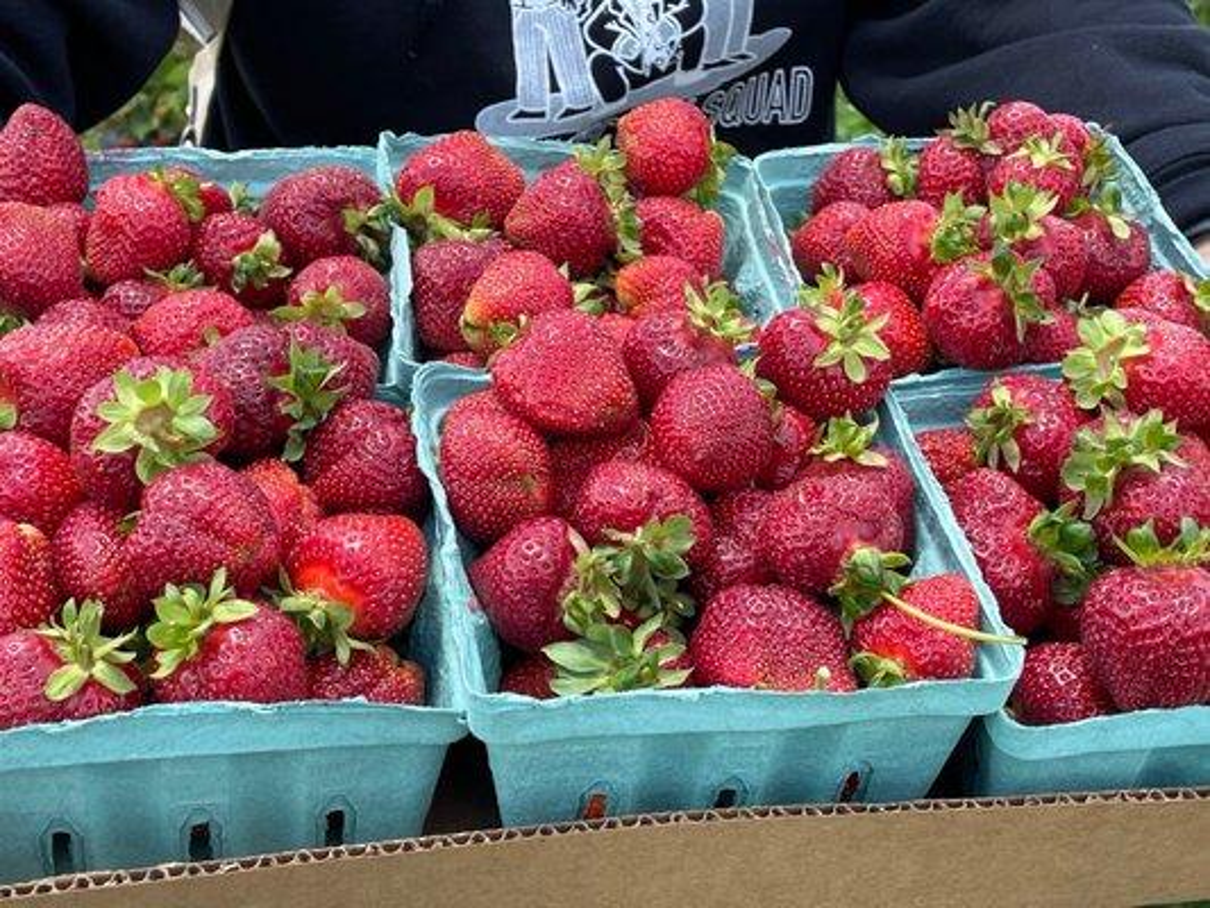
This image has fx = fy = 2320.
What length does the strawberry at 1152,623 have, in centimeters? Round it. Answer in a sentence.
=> The estimated length of the strawberry at 1152,623 is 4 centimeters.
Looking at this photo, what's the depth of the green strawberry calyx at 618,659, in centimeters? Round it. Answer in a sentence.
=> In camera coordinates, the green strawberry calyx at 618,659 has a depth of 49 centimeters.
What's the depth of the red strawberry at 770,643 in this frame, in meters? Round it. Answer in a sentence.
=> The red strawberry at 770,643 is at a depth of 0.49 meters.
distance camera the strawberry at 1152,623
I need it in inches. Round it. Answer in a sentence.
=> In this image, the depth of the strawberry at 1152,623 is roughly 19 inches.
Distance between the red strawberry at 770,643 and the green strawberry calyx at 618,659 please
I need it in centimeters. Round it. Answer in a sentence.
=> The distance separating the red strawberry at 770,643 and the green strawberry calyx at 618,659 is roughly 3 centimeters.
